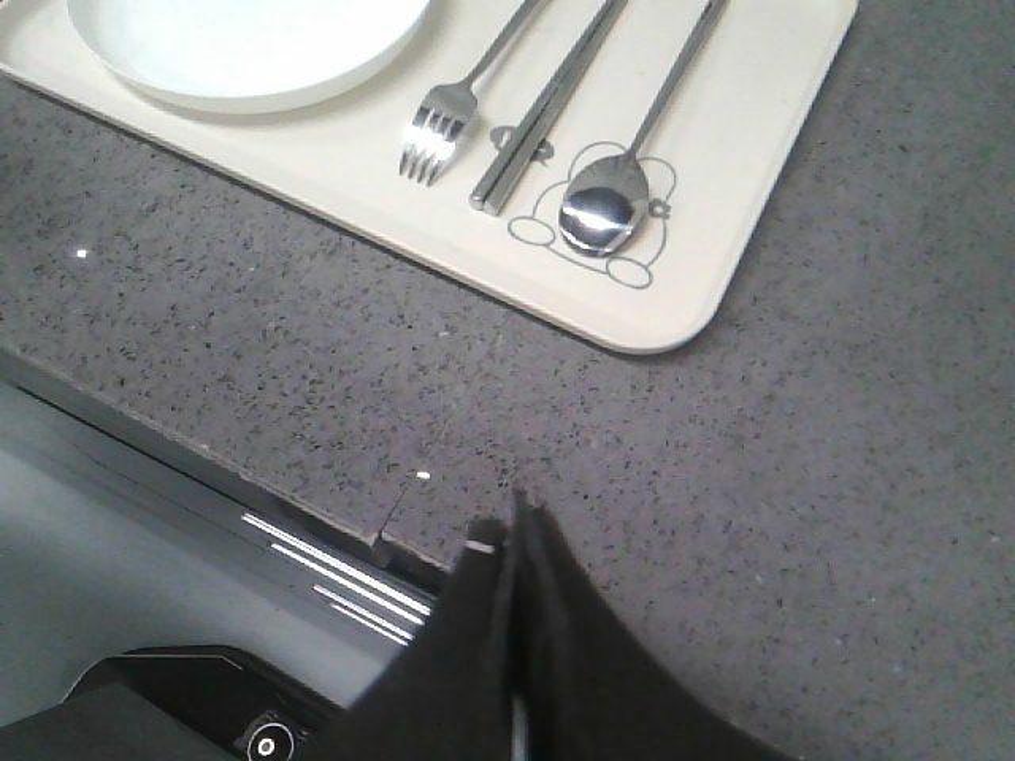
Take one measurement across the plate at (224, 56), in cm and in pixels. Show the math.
Actual size ≈ 14.3 cm
Edges: (100, 57), (394, 57)
Size in pixels = 394 − 100 = 294 px
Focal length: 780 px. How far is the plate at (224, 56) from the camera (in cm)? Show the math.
Depth = focal length × actual size / size in pixels = 780 × 14.3 / 294 = 37.9 cm
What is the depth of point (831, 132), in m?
0.374
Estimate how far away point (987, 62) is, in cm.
39.9
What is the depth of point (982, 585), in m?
0.277
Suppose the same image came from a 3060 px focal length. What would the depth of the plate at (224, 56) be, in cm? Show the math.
Depth = focal length × actual size / size in pixels = 3060 × 14.3 / 294 = 148.8 cm
